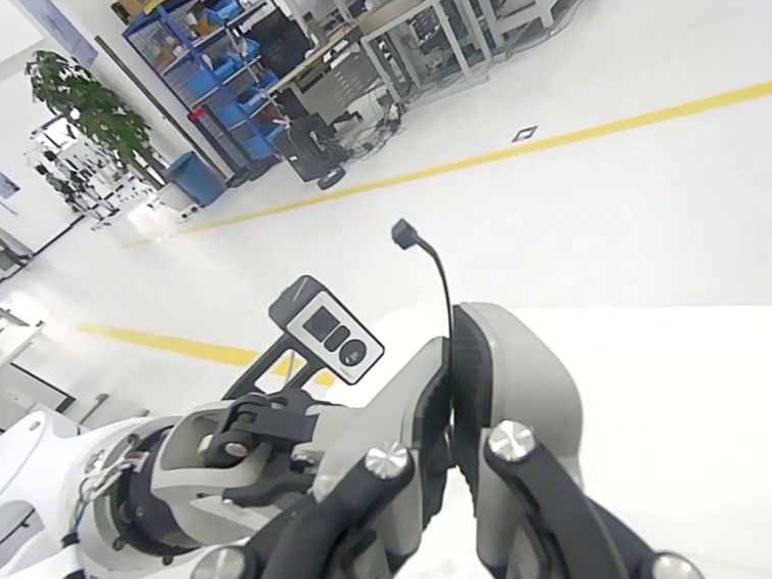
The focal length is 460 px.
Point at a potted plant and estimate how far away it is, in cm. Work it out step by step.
Location: (65, 87)
Edge pixels: (85, 137), (116, 95)
Apparent span = sqrt((116 - 85)^2 + (137 - 95)^2) = 52 px
Physical span ≈ 55.0 cm
Distance from the camera = focal length * physical span / apparent span = 460 * 55.0 / 52 = 486.5 cm
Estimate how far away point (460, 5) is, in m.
3.372
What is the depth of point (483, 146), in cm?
266.0
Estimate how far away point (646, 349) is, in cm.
41.5
